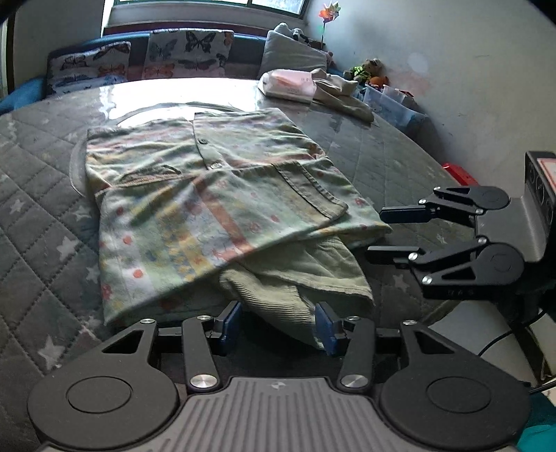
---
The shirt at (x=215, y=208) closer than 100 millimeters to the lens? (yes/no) no
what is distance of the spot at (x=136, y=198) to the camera The depth is 204 millimeters.
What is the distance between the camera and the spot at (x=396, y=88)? Approximately 1602 millimeters.
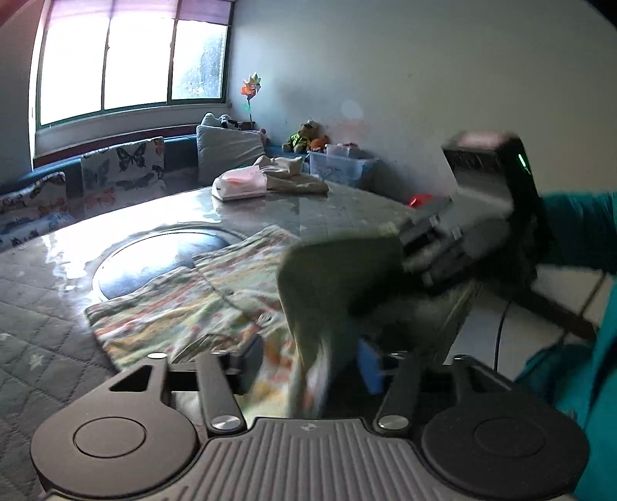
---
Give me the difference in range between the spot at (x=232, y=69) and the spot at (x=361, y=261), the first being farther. 2278 millimeters behind.
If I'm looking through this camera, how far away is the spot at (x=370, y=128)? The depth is 1829 millimeters.
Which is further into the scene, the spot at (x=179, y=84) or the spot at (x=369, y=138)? The spot at (x=179, y=84) is the more distant one.
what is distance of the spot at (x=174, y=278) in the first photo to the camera The camera is 168 millimeters from the spot at (x=174, y=278) in the first photo.
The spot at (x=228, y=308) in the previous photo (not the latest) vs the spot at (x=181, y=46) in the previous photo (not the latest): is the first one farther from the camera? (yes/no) no
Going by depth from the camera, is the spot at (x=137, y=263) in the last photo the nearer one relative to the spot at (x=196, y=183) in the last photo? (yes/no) yes
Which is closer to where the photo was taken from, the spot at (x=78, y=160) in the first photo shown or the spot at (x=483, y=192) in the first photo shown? The spot at (x=483, y=192) in the first photo shown is closer.
